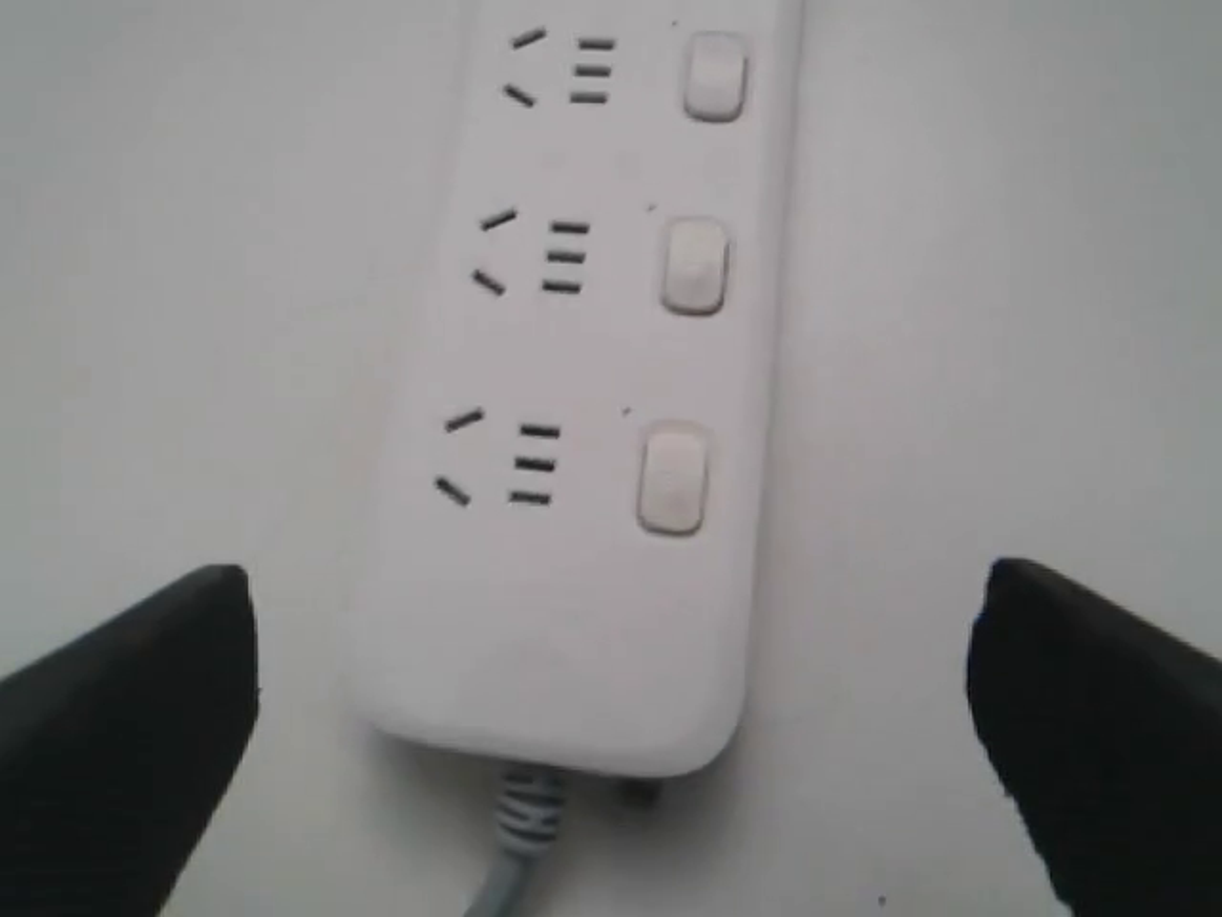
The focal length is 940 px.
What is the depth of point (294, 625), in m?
0.195
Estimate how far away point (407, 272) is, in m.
0.214
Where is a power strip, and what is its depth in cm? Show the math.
Position in the image: (554, 593)
Edges: (403, 360), (770, 393)
Size in pixels = sqrt((770 - 403)**2 + (393 - 360)**2) = 368 px
True size ~ 7.0 cm
Depth = focal length * true size / size in pixels = 940 * 7.0 / 368 = 17.9 cm
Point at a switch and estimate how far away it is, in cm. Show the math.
Position in the image: (715, 94)
Edges: (686, 77), (745, 77)
Size in pixels = 745 - 686 = 59 px
True size ~ 1.2 cm
Depth = focal length * true size / size in pixels = 940 * 1.2 / 59 = 19.1 cm
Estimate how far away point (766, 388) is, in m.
0.173
